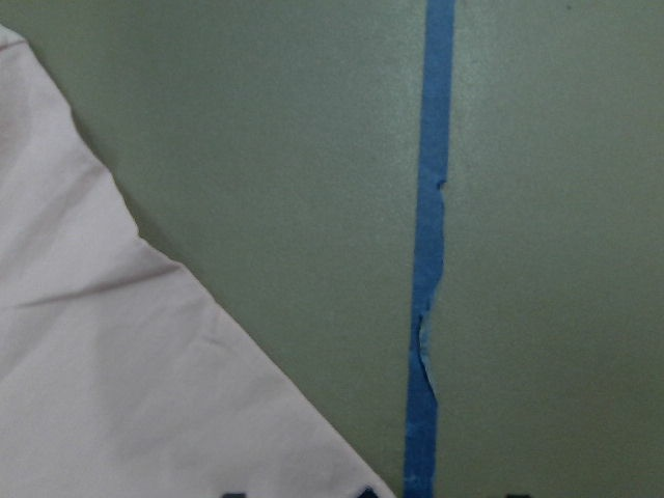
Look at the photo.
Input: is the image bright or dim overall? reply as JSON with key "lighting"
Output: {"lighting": "dim"}
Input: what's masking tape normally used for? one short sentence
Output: It's normally used to mark lines or mask off areas on a surface.
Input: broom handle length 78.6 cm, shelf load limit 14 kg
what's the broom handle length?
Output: 78.6 cm
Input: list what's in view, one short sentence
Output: A pale piece of fabric and a torn strip of blue tape on a greenish surface, with small dark bits at the bottom edge.
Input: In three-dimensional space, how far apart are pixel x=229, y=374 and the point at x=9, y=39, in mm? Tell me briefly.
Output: Close to 150 mm.
